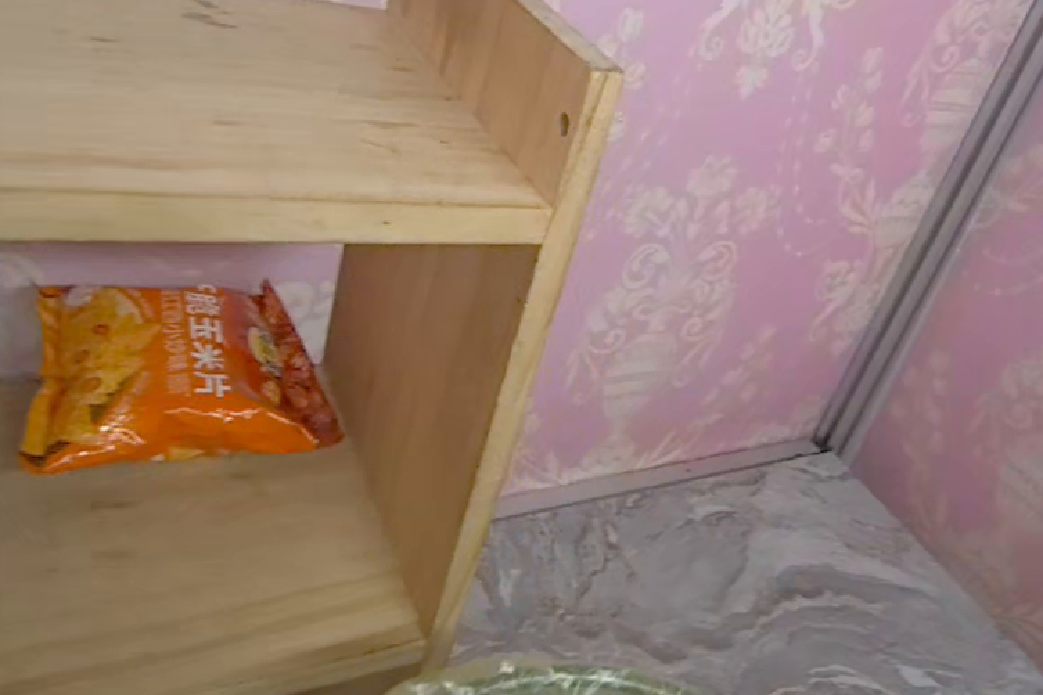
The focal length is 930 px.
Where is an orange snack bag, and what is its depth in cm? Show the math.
Pixel: (177, 374)
Opposite edges: (178, 290), (181, 459)
Apparent span = sqrt((181 - 178)^2 + (459 - 290)^2) = 169 px
True span ≈ 8.7 cm
Depth = focal length * true span / apparent span = 930 * 8.7 / 169 = 47.9 cm
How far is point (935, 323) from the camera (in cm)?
100.3
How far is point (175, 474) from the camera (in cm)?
47.0
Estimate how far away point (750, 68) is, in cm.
74.5
